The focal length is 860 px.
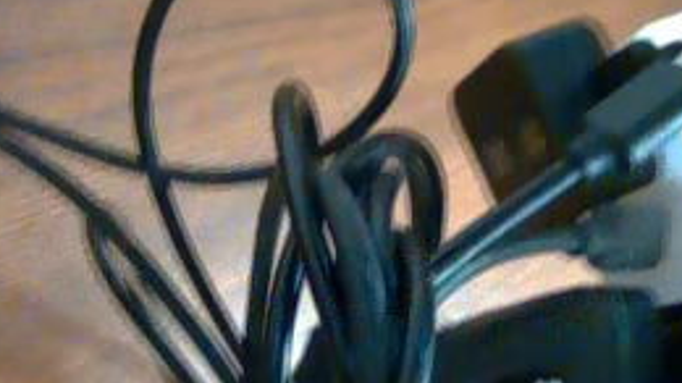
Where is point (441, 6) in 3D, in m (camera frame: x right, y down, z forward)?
(0.051, -0.092, 0.423)

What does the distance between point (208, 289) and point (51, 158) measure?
0.064m

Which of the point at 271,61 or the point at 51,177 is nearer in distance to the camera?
the point at 51,177

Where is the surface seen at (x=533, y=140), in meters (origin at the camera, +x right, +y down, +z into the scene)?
(0.045, -0.012, 0.196)

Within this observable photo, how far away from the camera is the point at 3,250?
9.43 inches

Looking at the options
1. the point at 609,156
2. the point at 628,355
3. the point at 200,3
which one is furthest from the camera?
the point at 200,3

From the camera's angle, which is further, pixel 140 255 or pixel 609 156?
pixel 140 255

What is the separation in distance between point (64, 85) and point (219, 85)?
0.197ft

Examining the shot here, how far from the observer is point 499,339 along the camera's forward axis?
159mm

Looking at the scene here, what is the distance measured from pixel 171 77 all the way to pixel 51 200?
65mm

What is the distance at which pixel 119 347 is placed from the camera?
10.07 inches

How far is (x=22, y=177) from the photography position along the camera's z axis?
0.248 m

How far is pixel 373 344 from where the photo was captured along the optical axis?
0.098 m

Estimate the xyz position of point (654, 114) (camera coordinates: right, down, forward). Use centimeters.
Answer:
(6.5, -1.6, 17.3)

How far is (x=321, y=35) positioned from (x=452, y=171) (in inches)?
3.60

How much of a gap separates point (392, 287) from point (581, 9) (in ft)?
1.546

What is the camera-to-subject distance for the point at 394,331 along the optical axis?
100mm

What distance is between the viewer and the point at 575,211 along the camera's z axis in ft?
0.605

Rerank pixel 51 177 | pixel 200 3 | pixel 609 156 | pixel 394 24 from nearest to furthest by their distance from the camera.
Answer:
pixel 609 156 < pixel 51 177 < pixel 200 3 < pixel 394 24

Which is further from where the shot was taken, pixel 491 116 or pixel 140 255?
pixel 140 255

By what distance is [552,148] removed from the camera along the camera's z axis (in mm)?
191

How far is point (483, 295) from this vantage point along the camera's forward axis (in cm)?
38.7

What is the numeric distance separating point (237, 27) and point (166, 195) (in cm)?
7.8
